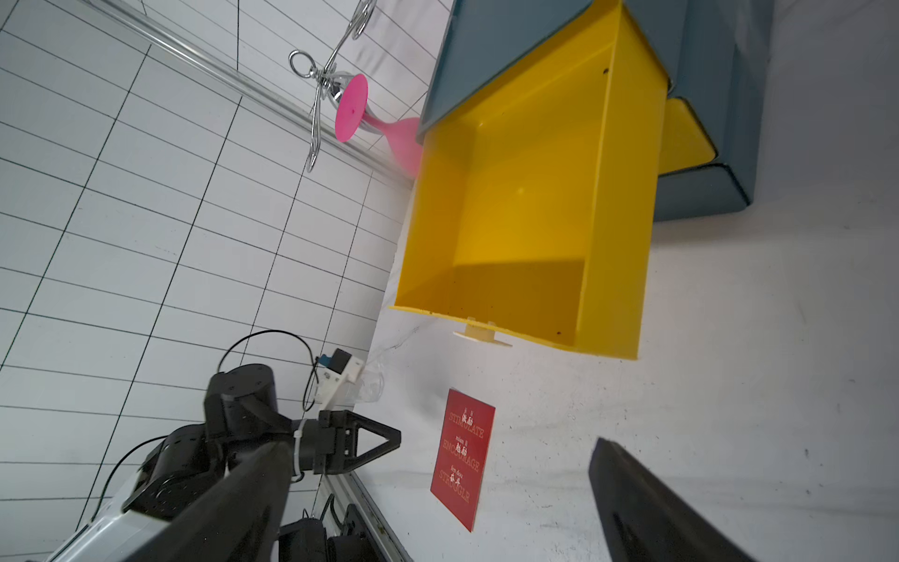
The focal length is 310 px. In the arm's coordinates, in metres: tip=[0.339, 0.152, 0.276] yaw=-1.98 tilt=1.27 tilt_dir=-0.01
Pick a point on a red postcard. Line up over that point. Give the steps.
Red postcard: at (457, 478)
Where the gripper would land: (713, 497)
Gap right in the picture ≈ -0.289 m
Gap up in the picture ≈ 0.027 m
Picture right, in the arm's axes = (cos(yaw), sin(yaw)) = (cos(-1.98), sin(-1.98)) = (-0.398, -0.917)
Picture up, in the arm's axes = (-sin(yaw), cos(yaw)) = (0.917, -0.398)
Move = gap right × picture right + gap up × picture up = -0.289 × (-0.398, -0.917) + 0.027 × (0.917, -0.398) = (0.140, 0.254) m
Target = tip + move = (0.339, 0.152) + (0.140, 0.254) = (0.479, 0.406) m
Distance to move = √(0.140² + 0.254²) = 0.290 m
Lined up already (within 0.02 m)? 0.290 ≥ 0.02, so no
